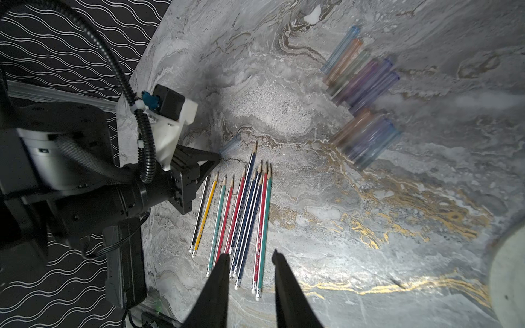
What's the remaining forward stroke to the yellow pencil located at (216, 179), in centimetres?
22 cm.
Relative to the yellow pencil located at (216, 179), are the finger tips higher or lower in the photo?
Lower.
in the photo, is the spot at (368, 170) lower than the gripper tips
No.
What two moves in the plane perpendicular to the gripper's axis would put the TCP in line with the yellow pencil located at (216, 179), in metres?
0.07 m left; 0.09 m down.
